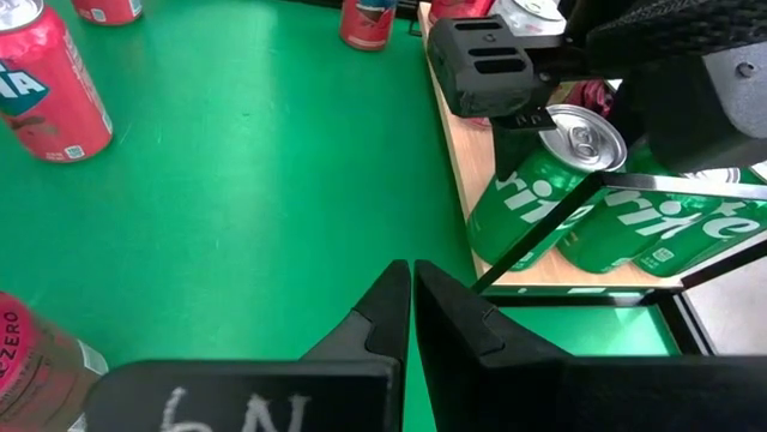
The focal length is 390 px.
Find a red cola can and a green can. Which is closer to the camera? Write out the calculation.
Red cola can: pixel (366, 19), depth: about 46.2 cm
Green can: pixel (736, 222), depth: about 26.7 cm
Comparison: 26.7 < 46.2
Closer: green can
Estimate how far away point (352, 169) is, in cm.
39.2
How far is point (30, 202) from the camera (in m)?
0.304
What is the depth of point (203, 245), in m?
0.316
